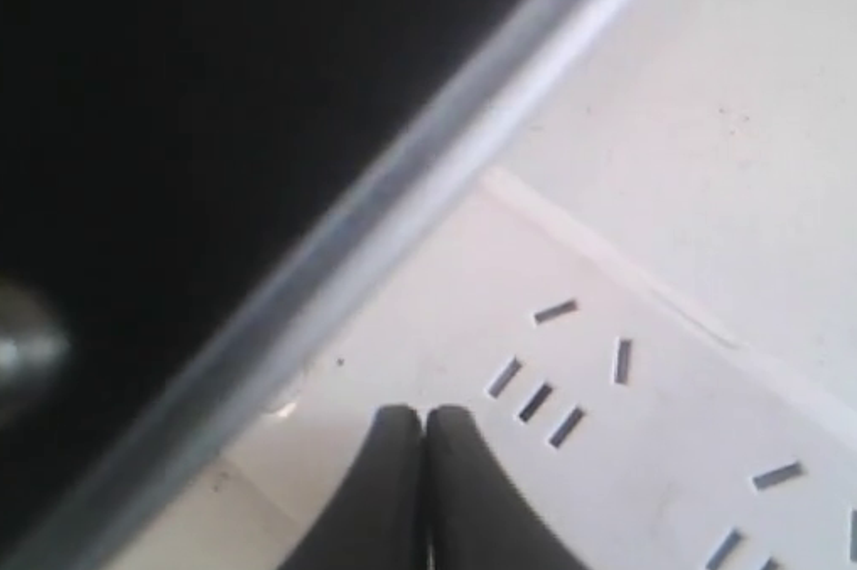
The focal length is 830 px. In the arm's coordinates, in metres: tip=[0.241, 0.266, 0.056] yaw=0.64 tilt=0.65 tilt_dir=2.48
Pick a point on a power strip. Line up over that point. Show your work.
Power strip: pixel (662, 457)
Spot straight below the gripper: (442, 504)
Error right in the picture: about 0.043 m
Error up in the picture: about 0.009 m
Picture right, in the arm's axes = (cos(yaw), sin(yaw)) = (cos(0.64), sin(0.64)) = (0.802, 0.597)
Picture up, in the arm's axes = (-sin(yaw), cos(yaw)) = (-0.597, 0.802)
Move = error right * picture right + error up * picture up = 0.043 * (0.802, 0.597) + 0.009 * (-0.597, 0.802) = (0.029, 0.033) m
Target = tip + move = (0.241, 0.266) + (0.029, 0.033) = (0.270, 0.299) m
Length of the move = sqrt(0.029^2 + 0.033^2) = 0.044 m
Lined up already (within 0.02 m)? 0.044 >= 0.02, so no
